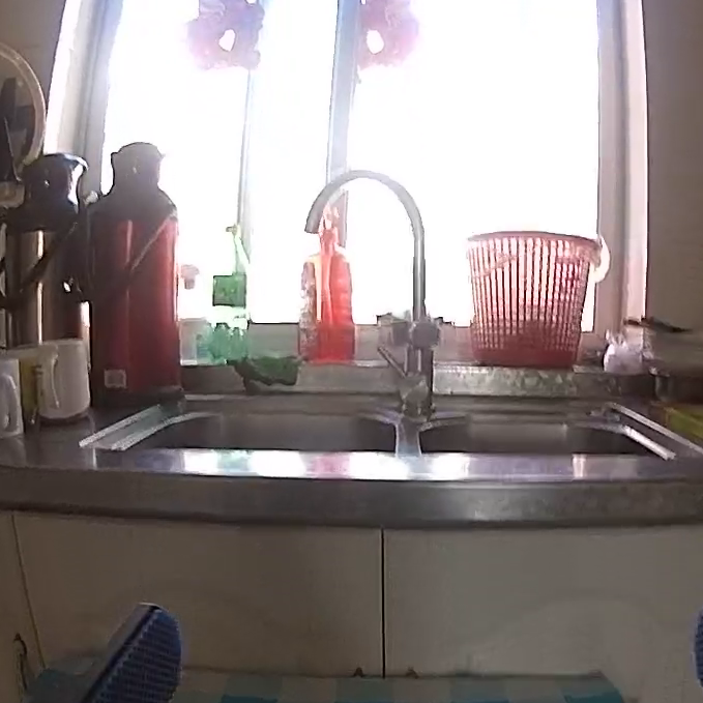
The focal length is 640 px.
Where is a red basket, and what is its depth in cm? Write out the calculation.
Location: (533, 277)
Edges: (538, 232), (538, 367)
Size in pixels = 367 - 232 = 135 px
Physical size ≈ 22.5 cm
Depth = focal length × physical size / size in pixels = 640 × 22.5 / 135 = 106.7 cm
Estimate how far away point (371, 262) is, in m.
1.148
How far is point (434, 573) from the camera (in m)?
0.601
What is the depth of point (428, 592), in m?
0.605
